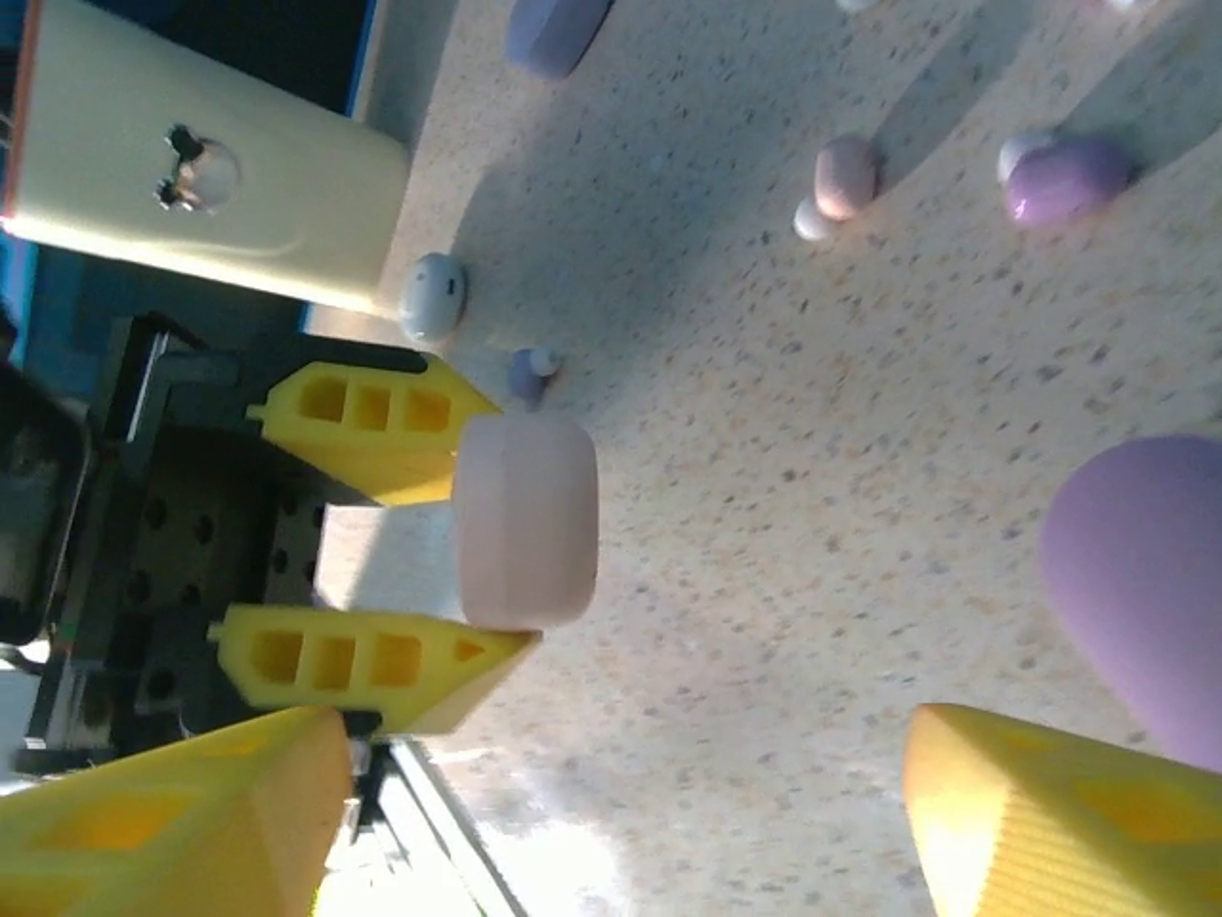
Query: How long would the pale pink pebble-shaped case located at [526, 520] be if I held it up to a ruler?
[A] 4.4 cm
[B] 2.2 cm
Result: A
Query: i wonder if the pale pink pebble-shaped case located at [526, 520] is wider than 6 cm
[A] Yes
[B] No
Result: B
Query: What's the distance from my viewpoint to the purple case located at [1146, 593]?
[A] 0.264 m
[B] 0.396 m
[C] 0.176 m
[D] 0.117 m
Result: D
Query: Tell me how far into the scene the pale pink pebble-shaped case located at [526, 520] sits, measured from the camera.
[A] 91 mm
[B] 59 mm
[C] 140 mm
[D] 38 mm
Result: C
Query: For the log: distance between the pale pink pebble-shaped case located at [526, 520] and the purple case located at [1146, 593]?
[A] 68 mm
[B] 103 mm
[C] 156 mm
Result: B
